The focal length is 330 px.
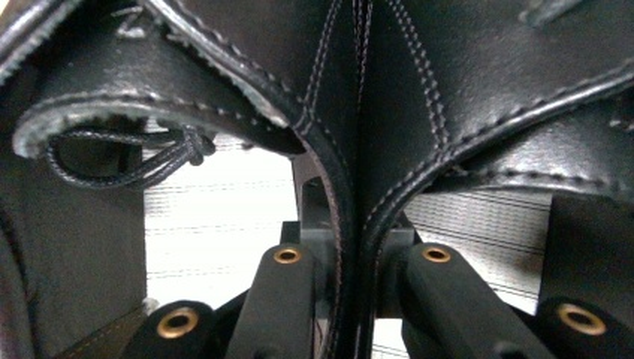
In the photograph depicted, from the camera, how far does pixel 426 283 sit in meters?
0.065

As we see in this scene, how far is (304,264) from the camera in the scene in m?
0.070

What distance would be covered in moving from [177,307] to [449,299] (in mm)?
50

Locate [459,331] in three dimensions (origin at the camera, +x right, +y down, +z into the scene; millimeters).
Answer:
(23, 24, 52)

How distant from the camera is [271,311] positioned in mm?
56

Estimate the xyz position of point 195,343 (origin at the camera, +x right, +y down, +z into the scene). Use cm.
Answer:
(-1.9, 2.6, 5.1)

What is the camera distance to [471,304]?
0.058m

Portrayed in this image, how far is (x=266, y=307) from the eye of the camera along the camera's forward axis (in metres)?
0.057

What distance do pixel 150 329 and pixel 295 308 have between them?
0.080 ft

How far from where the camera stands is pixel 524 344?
0.049 metres

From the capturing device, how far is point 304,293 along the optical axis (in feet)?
0.201

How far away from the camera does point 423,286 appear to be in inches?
2.54

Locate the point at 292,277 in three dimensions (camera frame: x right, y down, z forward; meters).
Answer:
(-0.005, 0.020, 0.066)

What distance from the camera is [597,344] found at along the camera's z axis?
50 millimetres
